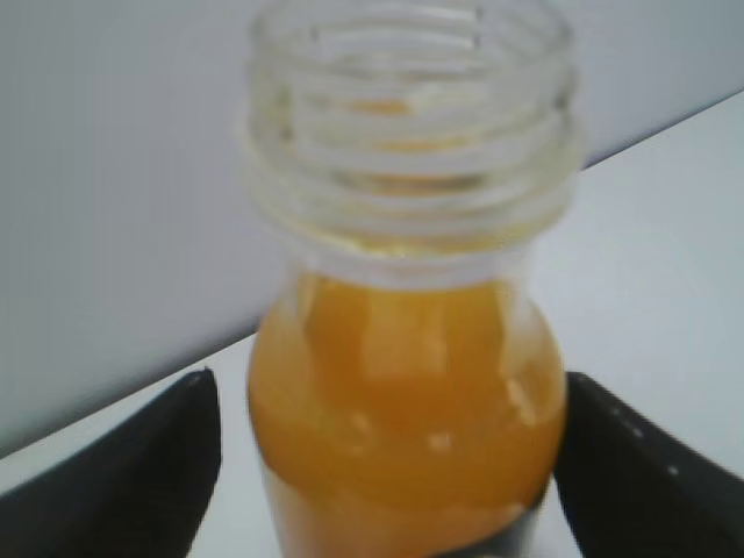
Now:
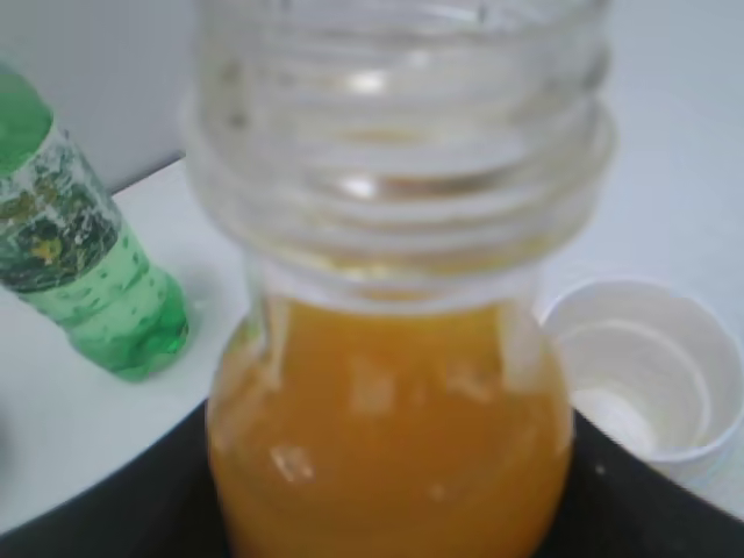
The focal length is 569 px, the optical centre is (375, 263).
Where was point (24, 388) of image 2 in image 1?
out of view
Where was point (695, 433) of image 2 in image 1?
out of view
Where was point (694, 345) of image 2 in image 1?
out of view
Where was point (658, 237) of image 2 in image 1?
out of view
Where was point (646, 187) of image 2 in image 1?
out of view
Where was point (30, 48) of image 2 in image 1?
out of view
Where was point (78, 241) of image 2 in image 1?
out of view
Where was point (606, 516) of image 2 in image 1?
on the gripper
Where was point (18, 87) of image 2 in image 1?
out of view
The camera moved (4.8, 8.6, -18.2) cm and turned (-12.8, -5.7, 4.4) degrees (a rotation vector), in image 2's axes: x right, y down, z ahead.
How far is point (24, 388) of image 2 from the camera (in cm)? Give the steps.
Same point in image 1: out of view, so can't triangulate
Estimated depth ~ 28.2 cm
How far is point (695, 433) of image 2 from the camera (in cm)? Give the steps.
Same point in image 1: out of view, so can't triangulate
Estimated depth ~ 23.7 cm
